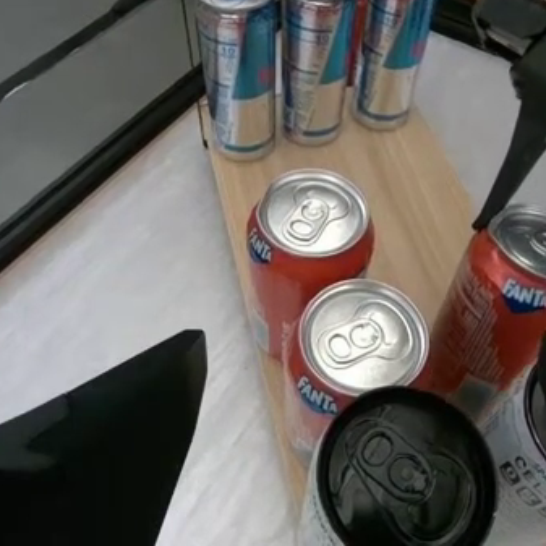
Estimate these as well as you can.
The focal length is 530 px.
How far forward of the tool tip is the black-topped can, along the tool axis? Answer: roughly 29 millimetres
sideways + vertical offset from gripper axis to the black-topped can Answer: 14 millimetres right and 57 millimetres down
